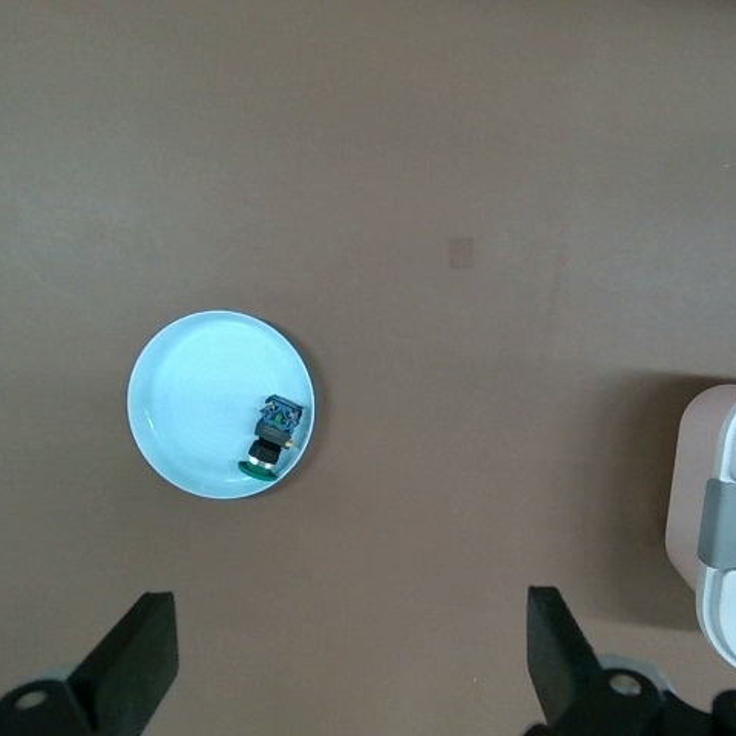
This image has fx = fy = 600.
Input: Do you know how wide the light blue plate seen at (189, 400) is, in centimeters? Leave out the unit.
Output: 18.6
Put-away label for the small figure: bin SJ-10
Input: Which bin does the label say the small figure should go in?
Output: The label says it should go in bin SJ-10.
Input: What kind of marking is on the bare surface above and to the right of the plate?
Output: A small, faint, darker rectangular patch
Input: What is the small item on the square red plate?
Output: The plate is round and light blue, not square and red, and it holds a small toy-like figure with a green base.
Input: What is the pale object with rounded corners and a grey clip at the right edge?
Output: A lidded container, partly in view
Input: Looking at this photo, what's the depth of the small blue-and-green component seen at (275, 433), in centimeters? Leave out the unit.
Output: 56.6
